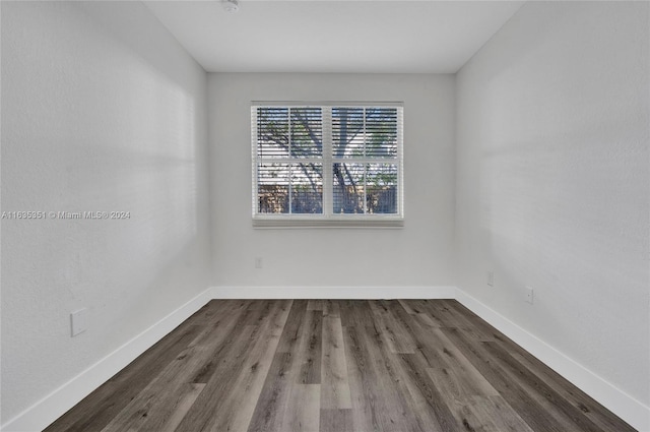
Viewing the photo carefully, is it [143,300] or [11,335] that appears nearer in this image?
[11,335]

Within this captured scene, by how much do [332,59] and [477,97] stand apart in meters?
1.43

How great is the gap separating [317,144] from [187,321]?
85.0 inches

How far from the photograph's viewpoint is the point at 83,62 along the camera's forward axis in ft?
5.38

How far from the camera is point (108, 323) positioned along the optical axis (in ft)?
5.87

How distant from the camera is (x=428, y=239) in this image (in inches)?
131

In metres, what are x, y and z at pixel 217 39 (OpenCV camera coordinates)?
(-0.92, -1.52, 2.61)

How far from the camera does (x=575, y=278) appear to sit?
1.73 meters

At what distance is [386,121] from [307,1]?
1.52m

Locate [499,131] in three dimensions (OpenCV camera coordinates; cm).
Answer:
(144, -70, 250)

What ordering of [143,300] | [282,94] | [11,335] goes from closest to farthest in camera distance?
[11,335]
[143,300]
[282,94]

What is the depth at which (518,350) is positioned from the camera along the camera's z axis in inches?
83.4

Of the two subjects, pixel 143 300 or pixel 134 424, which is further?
pixel 143 300

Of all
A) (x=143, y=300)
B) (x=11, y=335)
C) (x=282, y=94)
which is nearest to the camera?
(x=11, y=335)

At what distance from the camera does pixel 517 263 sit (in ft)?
7.40

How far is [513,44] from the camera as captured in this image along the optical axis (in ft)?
7.55

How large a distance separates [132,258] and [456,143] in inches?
125

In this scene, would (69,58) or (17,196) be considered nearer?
(17,196)

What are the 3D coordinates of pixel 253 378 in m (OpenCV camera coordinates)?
(-0.42, 0.94, 1.76)

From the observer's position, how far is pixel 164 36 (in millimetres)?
2424

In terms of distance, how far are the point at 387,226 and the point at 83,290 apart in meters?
2.61

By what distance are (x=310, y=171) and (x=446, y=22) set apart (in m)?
1.80

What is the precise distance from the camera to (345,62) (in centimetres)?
302
